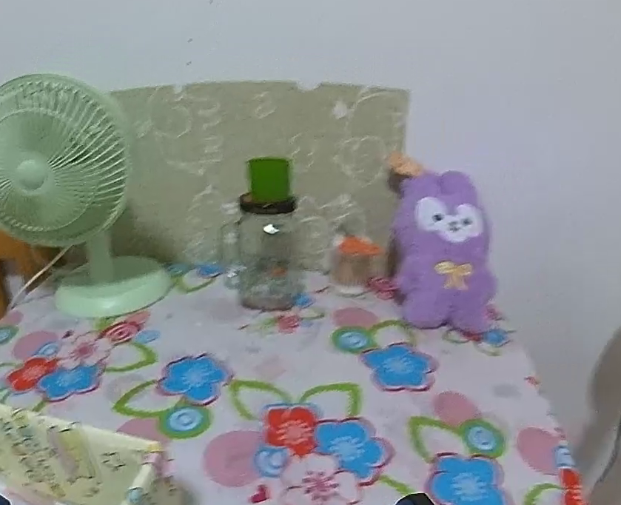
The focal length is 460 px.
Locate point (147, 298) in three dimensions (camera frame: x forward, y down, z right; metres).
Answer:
(0.593, 0.059, -0.221)

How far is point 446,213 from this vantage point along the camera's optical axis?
1.940 feet

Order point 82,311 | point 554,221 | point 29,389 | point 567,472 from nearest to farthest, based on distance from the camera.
point 567,472
point 29,389
point 82,311
point 554,221

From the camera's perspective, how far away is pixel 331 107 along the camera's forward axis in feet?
2.084

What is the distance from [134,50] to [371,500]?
2.131 ft

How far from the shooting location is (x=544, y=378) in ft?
2.512

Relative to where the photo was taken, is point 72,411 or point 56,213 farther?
point 56,213

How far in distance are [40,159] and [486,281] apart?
1.810 feet

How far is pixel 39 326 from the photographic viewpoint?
1.716ft

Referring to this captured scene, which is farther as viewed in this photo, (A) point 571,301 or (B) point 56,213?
(A) point 571,301

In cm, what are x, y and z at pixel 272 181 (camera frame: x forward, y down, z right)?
(54.2, -8.5, -4.3)

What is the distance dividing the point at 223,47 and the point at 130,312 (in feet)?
1.315

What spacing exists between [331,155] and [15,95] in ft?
1.392

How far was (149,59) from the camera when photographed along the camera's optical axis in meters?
0.610

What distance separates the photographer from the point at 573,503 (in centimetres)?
31.7

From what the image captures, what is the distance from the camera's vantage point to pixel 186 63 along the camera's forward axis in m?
0.614

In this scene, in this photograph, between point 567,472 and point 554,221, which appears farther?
point 554,221

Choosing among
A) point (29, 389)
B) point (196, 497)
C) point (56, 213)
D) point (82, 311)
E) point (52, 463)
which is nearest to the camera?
point (52, 463)

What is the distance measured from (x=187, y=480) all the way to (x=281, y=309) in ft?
0.976

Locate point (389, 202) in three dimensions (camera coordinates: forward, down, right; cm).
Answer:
(67.9, -7.8, 12.0)

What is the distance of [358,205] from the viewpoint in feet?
2.244

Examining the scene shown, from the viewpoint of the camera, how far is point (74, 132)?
1.406 feet

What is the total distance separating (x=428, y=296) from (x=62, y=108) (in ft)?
1.551
